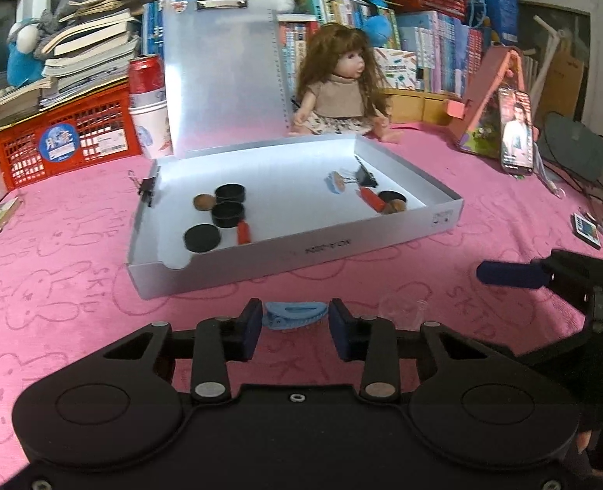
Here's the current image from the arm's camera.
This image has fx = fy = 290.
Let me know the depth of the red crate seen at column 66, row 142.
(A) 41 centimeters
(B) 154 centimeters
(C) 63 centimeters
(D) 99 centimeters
(A)
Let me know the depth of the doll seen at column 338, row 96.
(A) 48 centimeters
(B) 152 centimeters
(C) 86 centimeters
(A)
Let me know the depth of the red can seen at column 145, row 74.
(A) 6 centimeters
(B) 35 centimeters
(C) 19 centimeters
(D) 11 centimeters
(B)
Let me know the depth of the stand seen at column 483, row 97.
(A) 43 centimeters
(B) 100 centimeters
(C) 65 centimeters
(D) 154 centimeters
(A)
